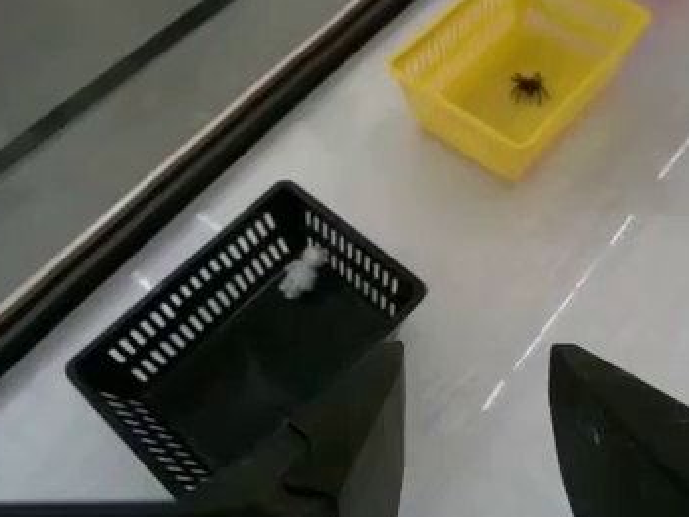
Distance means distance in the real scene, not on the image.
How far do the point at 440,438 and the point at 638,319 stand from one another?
13.8cm

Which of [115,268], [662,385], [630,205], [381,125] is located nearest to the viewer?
[662,385]

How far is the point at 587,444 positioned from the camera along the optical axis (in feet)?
0.274

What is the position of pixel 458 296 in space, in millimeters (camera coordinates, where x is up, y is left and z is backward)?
(-23, -71, -389)

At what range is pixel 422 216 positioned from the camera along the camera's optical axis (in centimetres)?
42.0

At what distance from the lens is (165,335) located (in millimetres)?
372

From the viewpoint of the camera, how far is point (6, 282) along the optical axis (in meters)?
1.526

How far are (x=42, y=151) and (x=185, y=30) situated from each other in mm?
521

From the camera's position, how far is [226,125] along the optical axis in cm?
46.2

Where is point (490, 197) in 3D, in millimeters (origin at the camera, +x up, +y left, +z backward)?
(41, -98, -421)

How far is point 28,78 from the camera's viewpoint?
188.1cm

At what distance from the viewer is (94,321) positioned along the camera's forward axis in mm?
417

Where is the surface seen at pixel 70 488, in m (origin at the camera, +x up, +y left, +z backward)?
(-0.125, 0.148, -0.368)

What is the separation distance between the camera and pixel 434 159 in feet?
1.448

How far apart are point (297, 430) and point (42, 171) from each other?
1797 millimetres

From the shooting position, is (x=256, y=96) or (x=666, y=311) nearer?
(x=666, y=311)

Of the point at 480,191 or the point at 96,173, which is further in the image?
the point at 96,173

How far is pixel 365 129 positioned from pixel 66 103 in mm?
1576

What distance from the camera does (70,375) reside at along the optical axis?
1.095ft

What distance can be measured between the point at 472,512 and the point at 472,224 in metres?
0.176

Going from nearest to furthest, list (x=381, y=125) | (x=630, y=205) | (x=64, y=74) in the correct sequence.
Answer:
1. (x=630, y=205)
2. (x=381, y=125)
3. (x=64, y=74)

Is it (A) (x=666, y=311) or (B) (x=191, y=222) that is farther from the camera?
(B) (x=191, y=222)

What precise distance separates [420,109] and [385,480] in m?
0.373
